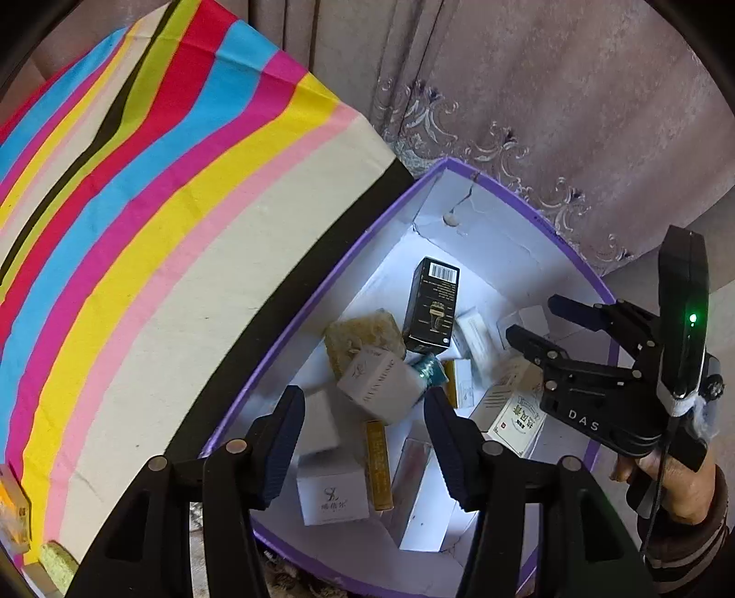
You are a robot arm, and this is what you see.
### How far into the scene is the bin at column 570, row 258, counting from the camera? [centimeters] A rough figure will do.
Approximately 21 cm.

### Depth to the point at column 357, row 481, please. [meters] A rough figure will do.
Approximately 0.15 m.

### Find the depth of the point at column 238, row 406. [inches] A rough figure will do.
Approximately 5 in.

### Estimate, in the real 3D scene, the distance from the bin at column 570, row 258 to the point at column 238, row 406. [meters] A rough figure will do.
Approximately 0.30 m.

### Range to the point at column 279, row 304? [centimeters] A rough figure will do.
Approximately 16 cm.

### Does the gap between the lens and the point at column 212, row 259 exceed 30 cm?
No.

